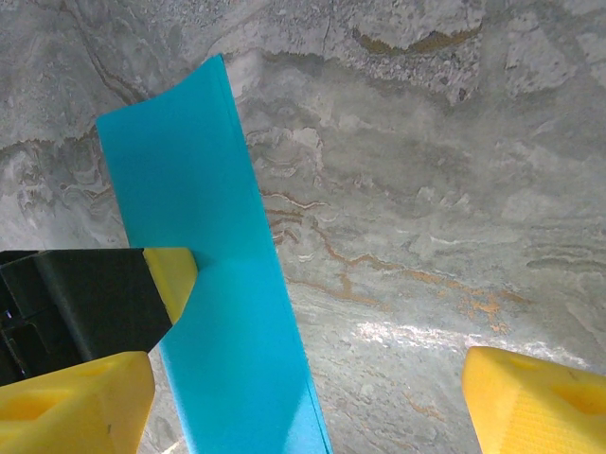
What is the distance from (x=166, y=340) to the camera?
0.210 metres

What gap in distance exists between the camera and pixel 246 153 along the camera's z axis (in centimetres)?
16.3

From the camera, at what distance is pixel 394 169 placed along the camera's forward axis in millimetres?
123

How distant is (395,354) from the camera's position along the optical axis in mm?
137

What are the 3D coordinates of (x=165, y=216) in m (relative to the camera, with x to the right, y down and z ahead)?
(-0.075, -0.006, 0.200)

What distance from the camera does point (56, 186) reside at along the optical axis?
31.2 cm

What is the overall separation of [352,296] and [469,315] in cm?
4.3

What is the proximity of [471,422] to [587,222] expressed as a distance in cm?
7.5

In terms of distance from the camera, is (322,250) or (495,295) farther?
(322,250)

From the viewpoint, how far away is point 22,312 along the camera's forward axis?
12.7 cm

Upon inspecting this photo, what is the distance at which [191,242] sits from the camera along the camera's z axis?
19.1 centimetres

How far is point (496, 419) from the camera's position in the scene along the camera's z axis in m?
0.080

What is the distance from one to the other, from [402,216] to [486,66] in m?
0.050

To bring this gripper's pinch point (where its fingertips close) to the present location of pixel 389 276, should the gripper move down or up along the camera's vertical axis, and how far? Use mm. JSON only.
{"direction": "up", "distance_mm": 18}

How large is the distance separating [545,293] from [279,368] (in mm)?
117

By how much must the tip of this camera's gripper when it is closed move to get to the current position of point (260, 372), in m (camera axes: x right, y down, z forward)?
(-0.022, 0.035, 0.087)

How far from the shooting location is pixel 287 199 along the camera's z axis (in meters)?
0.155

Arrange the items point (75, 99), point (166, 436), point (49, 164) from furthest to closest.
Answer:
point (49, 164) > point (166, 436) > point (75, 99)

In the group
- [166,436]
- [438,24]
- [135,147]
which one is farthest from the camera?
[166,436]

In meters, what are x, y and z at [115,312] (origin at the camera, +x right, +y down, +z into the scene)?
(-0.073, 0.033, 0.142)

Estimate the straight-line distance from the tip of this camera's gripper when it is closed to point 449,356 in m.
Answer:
0.058

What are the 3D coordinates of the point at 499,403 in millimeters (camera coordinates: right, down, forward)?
(42, 38, 79)

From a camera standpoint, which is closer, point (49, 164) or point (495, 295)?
point (495, 295)

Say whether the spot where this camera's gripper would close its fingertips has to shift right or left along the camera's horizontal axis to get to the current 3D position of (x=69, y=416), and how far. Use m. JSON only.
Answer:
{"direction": "left", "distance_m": 0.042}

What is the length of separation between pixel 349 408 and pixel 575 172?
0.121 m

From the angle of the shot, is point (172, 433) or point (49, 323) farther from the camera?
point (172, 433)

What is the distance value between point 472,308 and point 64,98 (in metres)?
0.299
